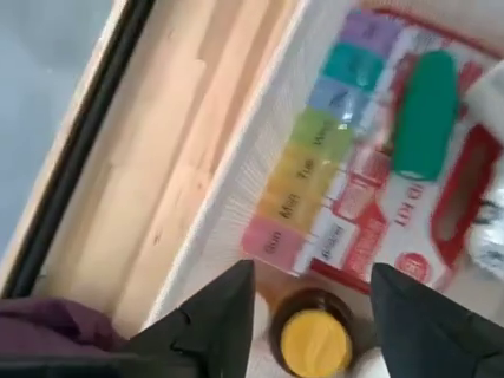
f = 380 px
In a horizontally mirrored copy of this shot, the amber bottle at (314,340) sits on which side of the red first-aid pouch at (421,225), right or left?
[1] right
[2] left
1
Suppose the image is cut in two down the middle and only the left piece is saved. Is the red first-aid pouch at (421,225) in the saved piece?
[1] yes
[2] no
2
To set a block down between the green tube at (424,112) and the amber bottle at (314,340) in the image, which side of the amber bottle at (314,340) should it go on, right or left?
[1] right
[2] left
1
